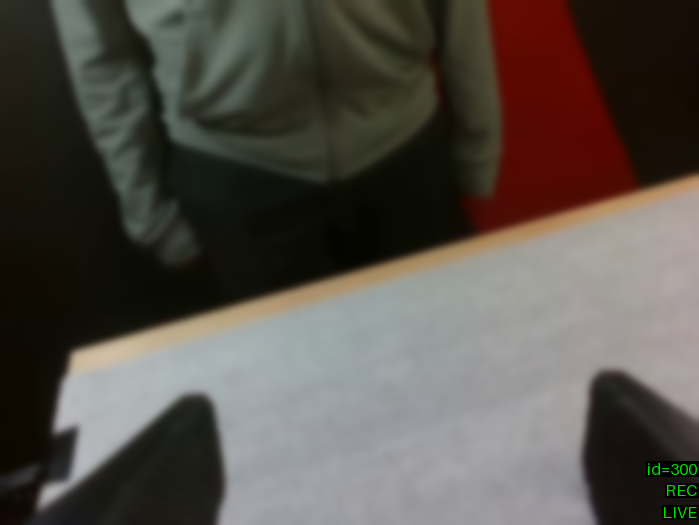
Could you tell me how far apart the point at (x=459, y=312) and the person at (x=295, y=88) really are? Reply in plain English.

Roughly 30.3 centimetres in a straight line.

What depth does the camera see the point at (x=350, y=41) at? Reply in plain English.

Maybe 70.7 centimetres.

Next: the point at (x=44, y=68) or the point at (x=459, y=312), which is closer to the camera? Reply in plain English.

The nearer one is the point at (x=459, y=312).

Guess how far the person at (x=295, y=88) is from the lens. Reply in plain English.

It's 73.2 centimetres away.

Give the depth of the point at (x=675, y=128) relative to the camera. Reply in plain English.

Maybe 109.6 centimetres.

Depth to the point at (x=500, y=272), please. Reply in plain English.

71.5 centimetres or so.

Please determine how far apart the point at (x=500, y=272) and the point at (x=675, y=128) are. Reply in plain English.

My estimate is 57.7 centimetres.

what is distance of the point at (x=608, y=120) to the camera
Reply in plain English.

Maybe 106.0 centimetres.

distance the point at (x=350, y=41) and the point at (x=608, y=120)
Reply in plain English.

Somewhere around 53.6 centimetres.

